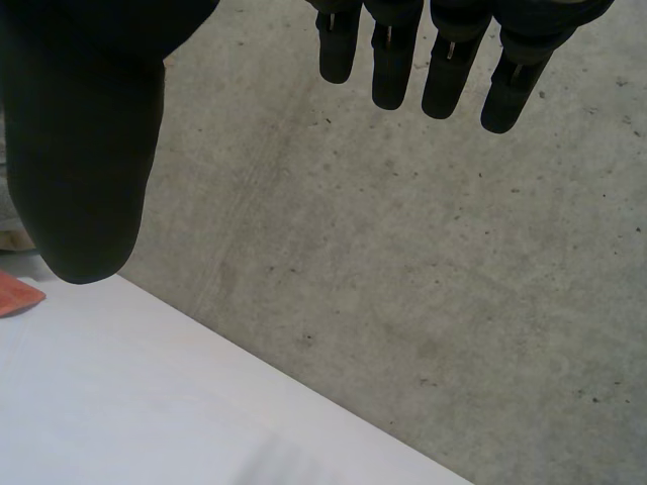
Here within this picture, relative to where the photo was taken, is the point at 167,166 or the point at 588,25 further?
the point at 167,166

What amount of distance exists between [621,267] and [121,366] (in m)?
0.713

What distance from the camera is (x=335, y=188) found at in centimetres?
68.0

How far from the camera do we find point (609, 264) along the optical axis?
59.3cm

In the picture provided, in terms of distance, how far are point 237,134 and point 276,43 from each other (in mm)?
174

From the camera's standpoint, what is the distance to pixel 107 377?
1.505 ft

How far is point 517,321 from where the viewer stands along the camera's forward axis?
0.619 metres

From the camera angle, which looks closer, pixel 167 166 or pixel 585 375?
pixel 585 375

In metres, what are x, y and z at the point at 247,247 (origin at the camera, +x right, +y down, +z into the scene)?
(-0.130, 0.014, 0.713)

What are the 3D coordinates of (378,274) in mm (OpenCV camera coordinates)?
(97, 59, 664)

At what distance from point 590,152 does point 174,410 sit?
0.682 m

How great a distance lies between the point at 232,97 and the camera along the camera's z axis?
2.359 feet

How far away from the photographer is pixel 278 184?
0.701 metres

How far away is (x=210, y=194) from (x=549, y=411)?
66.5 centimetres

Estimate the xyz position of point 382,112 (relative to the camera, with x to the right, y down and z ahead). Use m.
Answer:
(0.104, -0.211, 0.662)

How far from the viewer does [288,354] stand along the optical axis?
2.287ft

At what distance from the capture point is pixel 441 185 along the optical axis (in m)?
0.644

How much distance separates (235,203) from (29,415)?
0.438 metres

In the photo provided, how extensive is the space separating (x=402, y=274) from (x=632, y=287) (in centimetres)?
33.6

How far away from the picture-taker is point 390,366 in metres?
0.660
